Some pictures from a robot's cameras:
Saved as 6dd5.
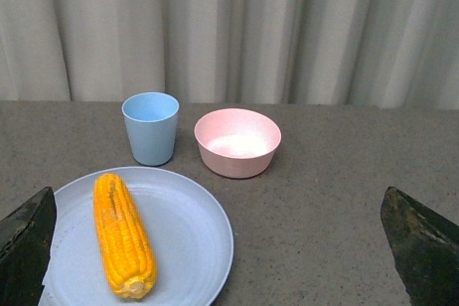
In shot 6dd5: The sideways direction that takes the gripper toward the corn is left.
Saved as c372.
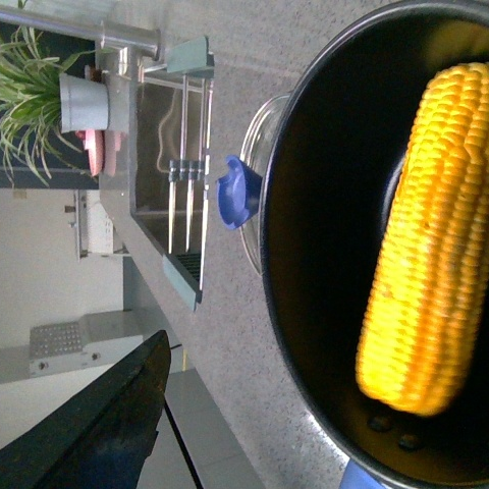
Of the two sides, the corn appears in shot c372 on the right.
